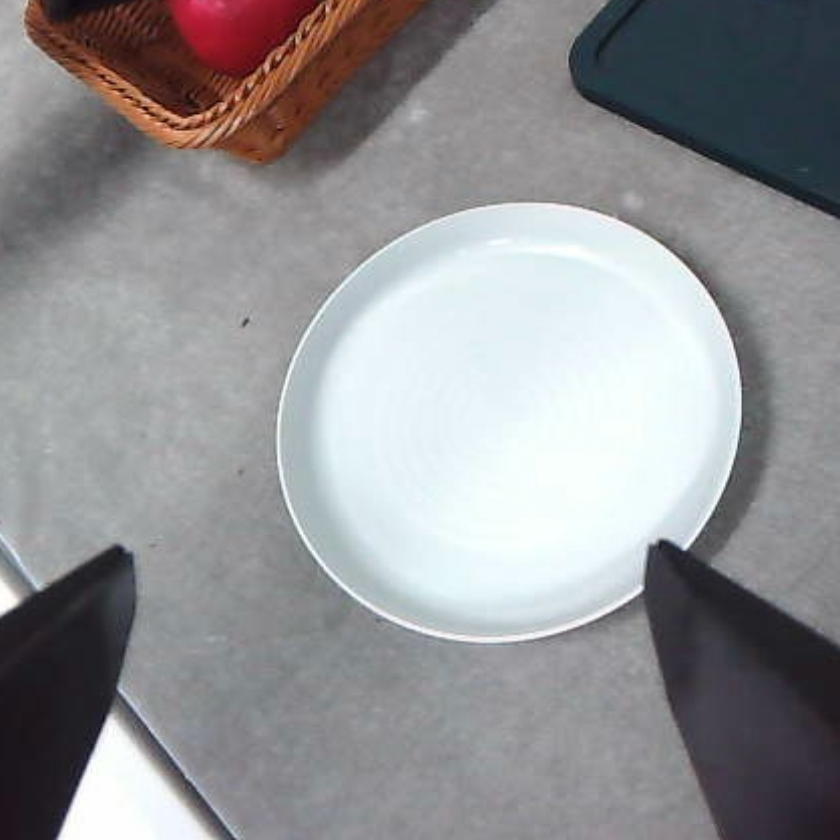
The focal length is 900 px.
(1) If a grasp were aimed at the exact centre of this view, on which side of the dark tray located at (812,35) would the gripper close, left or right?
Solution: Left.
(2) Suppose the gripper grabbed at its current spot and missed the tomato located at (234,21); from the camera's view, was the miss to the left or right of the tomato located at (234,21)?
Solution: Right.
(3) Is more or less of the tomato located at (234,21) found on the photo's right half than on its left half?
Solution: Less.
